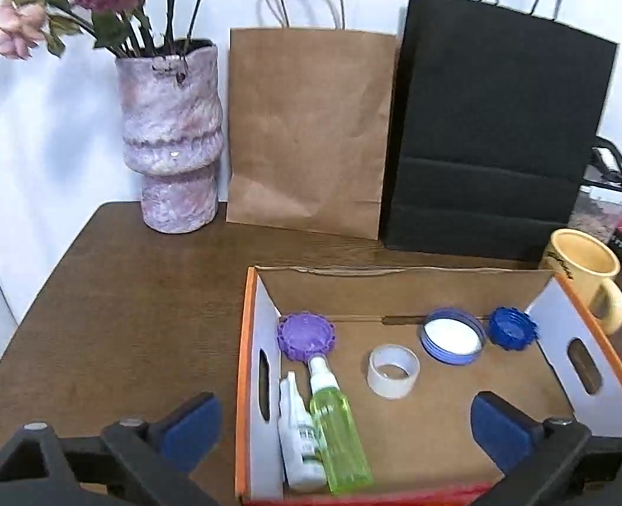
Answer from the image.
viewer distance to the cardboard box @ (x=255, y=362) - 13 inches
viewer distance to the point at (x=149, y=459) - 3 inches
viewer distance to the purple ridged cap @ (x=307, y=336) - 16 inches
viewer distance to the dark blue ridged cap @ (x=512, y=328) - 17 inches
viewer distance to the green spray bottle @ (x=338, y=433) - 12 inches
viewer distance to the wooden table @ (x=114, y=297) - 18 inches
